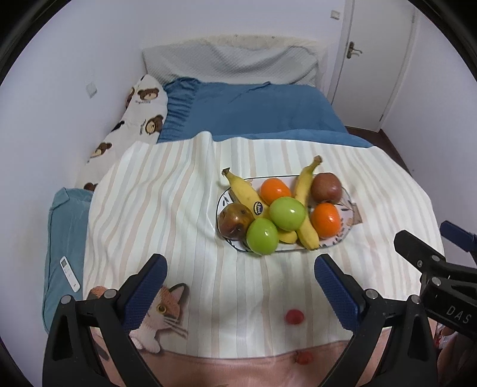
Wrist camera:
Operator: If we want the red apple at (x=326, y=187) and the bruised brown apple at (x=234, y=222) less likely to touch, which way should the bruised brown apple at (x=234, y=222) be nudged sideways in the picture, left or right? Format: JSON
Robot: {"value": "left"}
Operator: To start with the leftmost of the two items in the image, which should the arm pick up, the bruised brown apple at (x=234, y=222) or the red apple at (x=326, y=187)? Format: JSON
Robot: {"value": "the bruised brown apple"}
